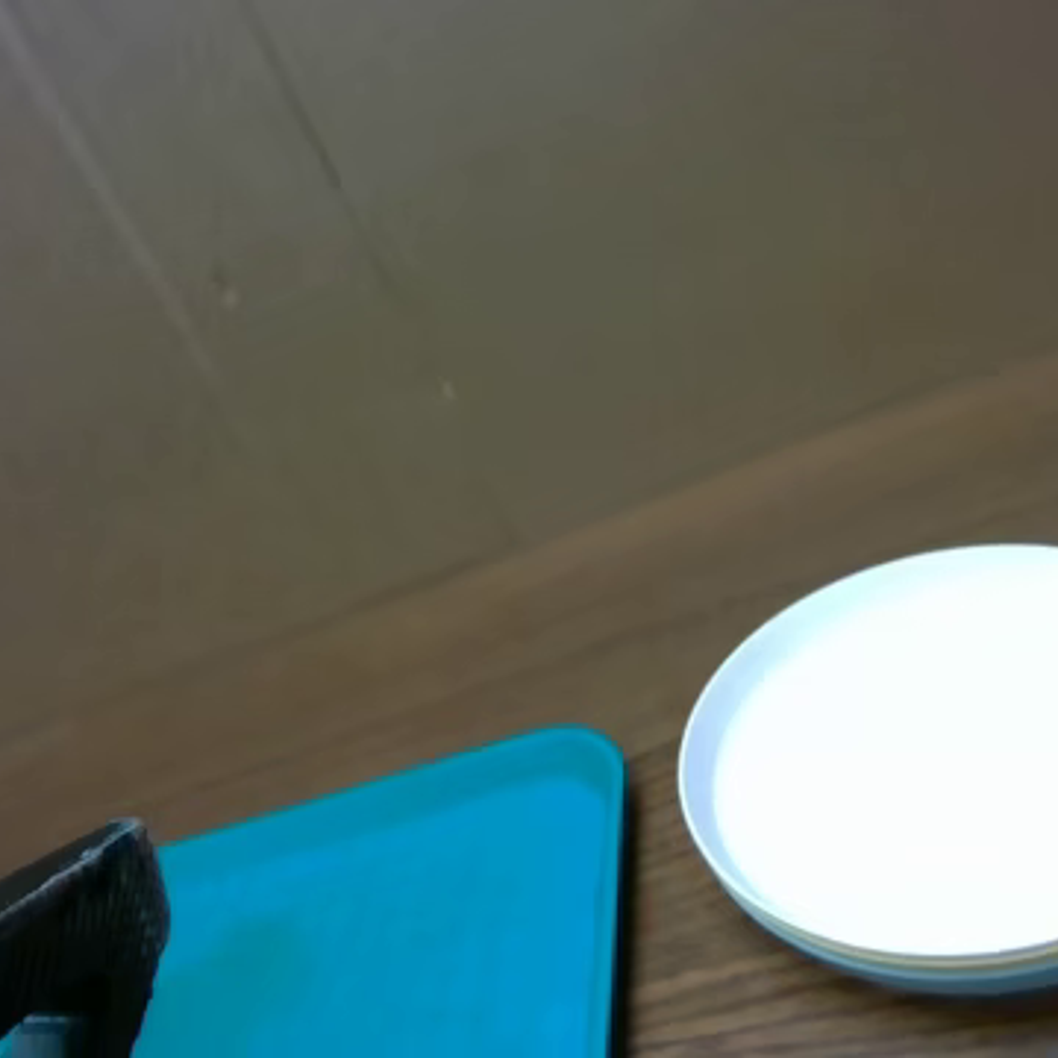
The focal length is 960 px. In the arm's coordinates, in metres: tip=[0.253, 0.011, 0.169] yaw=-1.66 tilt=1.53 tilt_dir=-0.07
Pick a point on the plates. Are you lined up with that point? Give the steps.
Plates: pixel (983, 739)
Going straight down, the gripper lands: below the image
Error right in the image ≈ 0.060 m
Error up in the image ≈ 0.194 m
Image right, in the arm's axes = (cos(yaw), sin(yaw)) = (cos(-1.66), sin(-1.66)) = (-0.089, -0.996)
Image up, in the arm's axes = (-sin(yaw), cos(yaw)) = (0.996, -0.089)
Move = error right × image right + error up × image up = 0.060 × (-0.089, -0.996) + 0.194 × (0.996, -0.089) = (0.188, -0.077) m
Target = tip + move = (0.253, 0.011) + (0.188, -0.077) = (0.441, -0.066) m
Length of the move = √(0.188² + (-0.077)²) = 0.203 m
Lined up (within 0.02 m)? 0.203 ≥ 0.02, so no
